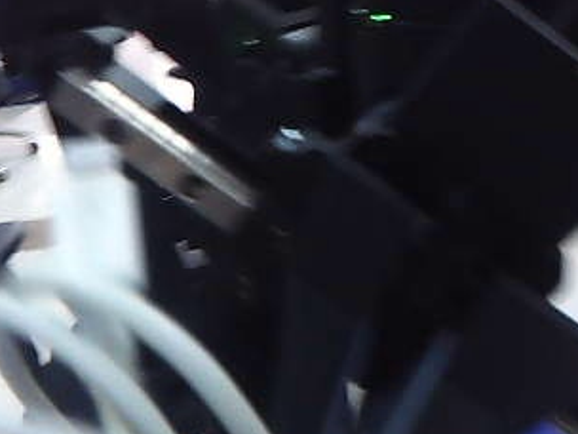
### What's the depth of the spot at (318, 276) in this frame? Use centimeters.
16.5 centimeters

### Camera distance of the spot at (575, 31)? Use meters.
0.143 meters

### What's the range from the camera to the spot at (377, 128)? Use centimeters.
17.7 centimeters

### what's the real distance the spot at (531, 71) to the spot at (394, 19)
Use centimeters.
8.2 centimeters

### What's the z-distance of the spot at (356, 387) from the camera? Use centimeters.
17.1 centimeters

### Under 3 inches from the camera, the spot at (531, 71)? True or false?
false

